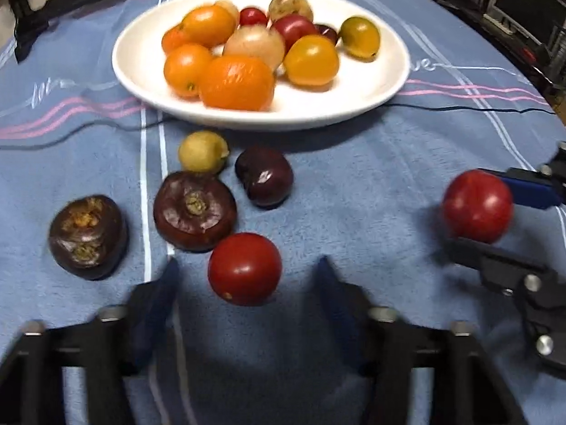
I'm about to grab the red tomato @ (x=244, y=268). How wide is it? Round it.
Approx. 3 cm.
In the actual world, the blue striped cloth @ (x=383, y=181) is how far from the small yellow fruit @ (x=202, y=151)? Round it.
Approx. 11 cm.
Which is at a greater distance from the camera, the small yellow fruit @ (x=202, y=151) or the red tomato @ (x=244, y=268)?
The small yellow fruit.
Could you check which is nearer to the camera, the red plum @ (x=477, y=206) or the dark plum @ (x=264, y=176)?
The red plum.
